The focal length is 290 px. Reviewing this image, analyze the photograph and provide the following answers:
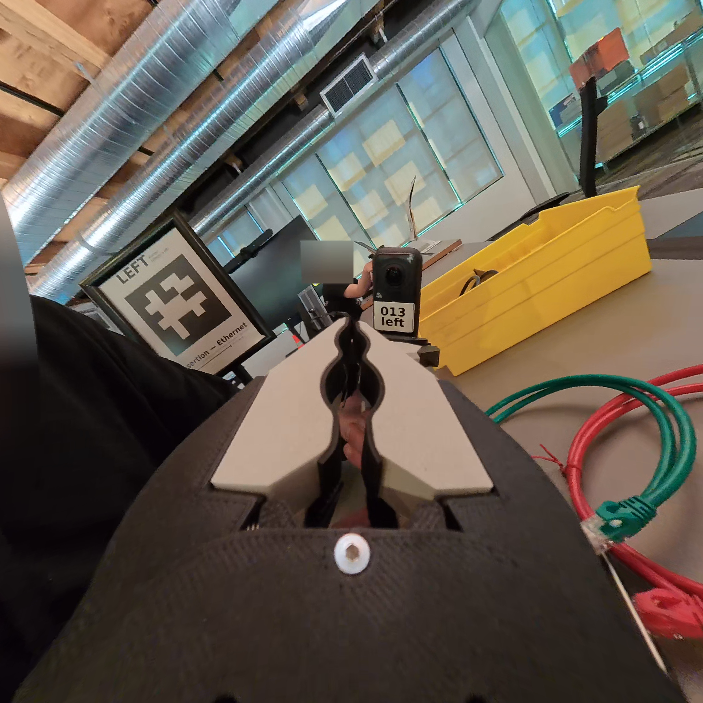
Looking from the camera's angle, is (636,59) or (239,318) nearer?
(239,318)

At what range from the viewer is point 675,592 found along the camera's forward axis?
127 mm

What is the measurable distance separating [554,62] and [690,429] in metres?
5.861

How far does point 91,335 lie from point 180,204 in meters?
5.035

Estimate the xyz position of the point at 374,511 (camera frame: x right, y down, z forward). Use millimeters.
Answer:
(21, 147, 271)

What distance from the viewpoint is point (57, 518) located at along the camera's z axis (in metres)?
0.238

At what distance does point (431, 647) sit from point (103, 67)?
11.865 feet

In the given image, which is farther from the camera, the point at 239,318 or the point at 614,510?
the point at 239,318

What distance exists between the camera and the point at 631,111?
3.674m

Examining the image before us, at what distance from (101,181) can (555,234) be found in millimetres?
3571

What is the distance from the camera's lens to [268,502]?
0.061m

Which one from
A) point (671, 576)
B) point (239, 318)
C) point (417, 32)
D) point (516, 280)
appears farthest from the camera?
point (417, 32)

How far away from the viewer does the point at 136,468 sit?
1.001ft

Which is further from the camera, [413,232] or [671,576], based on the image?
[413,232]

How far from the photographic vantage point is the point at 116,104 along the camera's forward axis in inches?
85.45

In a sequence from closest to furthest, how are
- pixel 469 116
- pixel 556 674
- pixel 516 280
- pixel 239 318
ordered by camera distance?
pixel 556 674 → pixel 516 280 → pixel 239 318 → pixel 469 116

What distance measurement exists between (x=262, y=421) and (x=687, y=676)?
0.646 feet

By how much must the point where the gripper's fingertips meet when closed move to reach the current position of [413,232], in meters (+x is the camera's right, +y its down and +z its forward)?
(0.483, -0.911, 2.147)

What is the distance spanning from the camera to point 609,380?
0.742ft

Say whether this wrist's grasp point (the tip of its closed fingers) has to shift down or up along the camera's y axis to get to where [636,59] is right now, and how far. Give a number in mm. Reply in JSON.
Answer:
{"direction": "up", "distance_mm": 3535}

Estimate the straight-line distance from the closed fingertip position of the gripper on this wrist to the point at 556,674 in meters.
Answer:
0.130

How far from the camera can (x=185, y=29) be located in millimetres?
2014

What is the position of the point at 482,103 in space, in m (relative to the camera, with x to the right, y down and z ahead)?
(1.907, -3.620, 4.298)

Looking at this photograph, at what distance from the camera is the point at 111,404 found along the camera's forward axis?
32.2cm

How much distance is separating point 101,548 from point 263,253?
3.969 metres

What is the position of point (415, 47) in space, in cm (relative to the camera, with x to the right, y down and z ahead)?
(78.6, -375.5, 364.7)

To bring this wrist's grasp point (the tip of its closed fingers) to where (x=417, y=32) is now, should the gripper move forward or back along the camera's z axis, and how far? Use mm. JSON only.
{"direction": "forward", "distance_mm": 3392}
